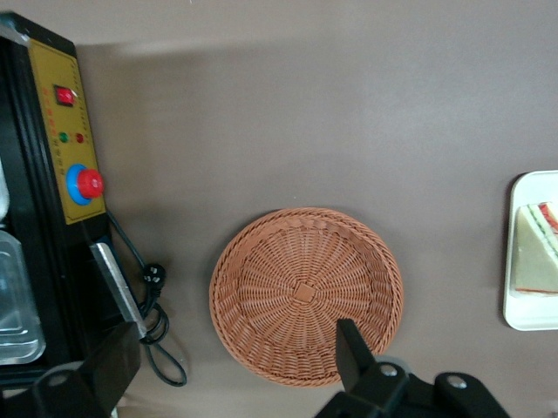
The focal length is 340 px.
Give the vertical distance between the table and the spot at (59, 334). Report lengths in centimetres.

14 centimeters.

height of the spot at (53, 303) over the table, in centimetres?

14 centimeters.

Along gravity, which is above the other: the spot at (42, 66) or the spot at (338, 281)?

The spot at (42, 66).

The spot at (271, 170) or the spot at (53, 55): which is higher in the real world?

The spot at (53, 55).

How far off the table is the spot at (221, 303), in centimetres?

5 centimeters.

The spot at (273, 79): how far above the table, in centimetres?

0 centimeters.

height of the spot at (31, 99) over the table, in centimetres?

12 centimeters.

